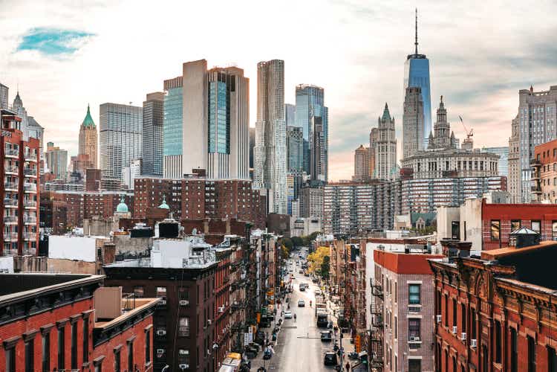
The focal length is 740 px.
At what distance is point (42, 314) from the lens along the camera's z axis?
2798 centimetres

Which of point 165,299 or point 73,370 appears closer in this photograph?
point 73,370

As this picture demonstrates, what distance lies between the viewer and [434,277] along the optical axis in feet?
152

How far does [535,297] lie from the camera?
25.4m

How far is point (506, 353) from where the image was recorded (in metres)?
29.7

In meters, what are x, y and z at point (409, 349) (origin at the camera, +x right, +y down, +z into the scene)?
(9.86, 12.27, 55.94)

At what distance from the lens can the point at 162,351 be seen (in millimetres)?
58594

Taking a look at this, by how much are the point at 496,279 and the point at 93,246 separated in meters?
50.2

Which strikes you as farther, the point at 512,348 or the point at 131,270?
the point at 131,270

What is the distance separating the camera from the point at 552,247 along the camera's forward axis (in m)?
31.2

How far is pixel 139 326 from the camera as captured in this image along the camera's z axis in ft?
139

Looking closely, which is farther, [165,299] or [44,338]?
[165,299]

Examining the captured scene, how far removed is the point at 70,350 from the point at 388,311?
37.0m

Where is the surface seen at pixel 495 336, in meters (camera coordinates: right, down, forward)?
(9.30, 6.44, 31.81)

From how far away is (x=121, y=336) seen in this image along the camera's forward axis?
125 feet

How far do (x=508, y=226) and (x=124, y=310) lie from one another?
85.4 feet

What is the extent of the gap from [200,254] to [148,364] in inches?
868

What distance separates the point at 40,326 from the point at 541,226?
35.2m

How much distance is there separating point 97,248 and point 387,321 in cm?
2928

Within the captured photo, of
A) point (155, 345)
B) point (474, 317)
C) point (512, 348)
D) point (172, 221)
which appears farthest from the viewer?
point (172, 221)

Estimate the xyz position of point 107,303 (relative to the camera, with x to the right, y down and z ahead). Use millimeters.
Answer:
(-9204, 6329, 39969)

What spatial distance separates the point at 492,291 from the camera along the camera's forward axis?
1253 inches

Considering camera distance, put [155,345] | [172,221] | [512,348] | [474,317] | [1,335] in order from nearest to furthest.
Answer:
[1,335] → [512,348] → [474,317] → [155,345] → [172,221]
